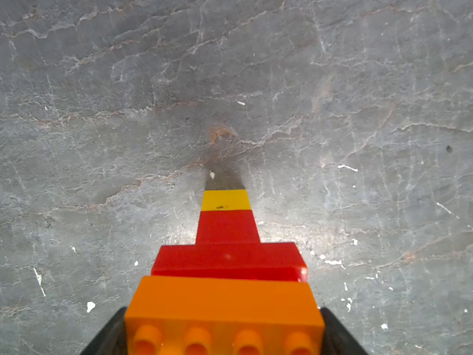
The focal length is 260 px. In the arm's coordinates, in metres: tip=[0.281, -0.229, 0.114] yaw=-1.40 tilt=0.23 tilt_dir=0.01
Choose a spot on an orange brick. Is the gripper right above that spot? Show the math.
Orange brick: at (243, 330)
Where the gripper would land: (223, 316)
Error right in the image ≈ 0.005 m
Error up in the image ≈ 0.007 m (as if seen from straight overhead; perspective puts the point's pixel below the landing spot)
Image right, in the arm's axes = (cos(yaw), sin(yaw)) = (cos(-1.40), sin(-1.40)) = (0.170, -0.985)
Image up, in the arm's axes = (-sin(yaw), cos(yaw)) = (0.985, 0.170)
Move = error right × image right + error up × image up = 0.005 × (0.170, -0.985) + 0.007 × (0.985, 0.170) = (0.008, -0.004) m
Target = tip + move = (0.281, -0.229) + (0.008, -0.004) = (0.289, -0.233) m
Length of the move = √(0.008² + (-0.004)²) = 0.009 m
Lined up (within 0.02 m)? 0.009 < 0.02, so yes
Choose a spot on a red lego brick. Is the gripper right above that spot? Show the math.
Red lego brick: at (261, 260)
Where the gripper would land: (223, 316)
Error right in the image ≈ 0.017 m
Error up in the image ≈ 0.010 m
Image right, in the arm's axes = (cos(yaw), sin(yaw)) = (cos(-1.40), sin(-1.40)) = (0.170, -0.985)
Image up, in the arm's axes = (-sin(yaw), cos(yaw)) = (0.985, 0.170)
Move = error right × image right + error up × image up = 0.017 × (0.170, -0.985) + 0.010 × (0.985, 0.170) = (0.013, -0.015) m
Target = tip + move = (0.281, -0.229) + (0.013, -0.015) = (0.294, -0.244) m
Length of the move = √(0.013² + (-0.015)²) = 0.01985 m
Lined up (within 0.02 m)? 0.01985 < 0.02, so yes
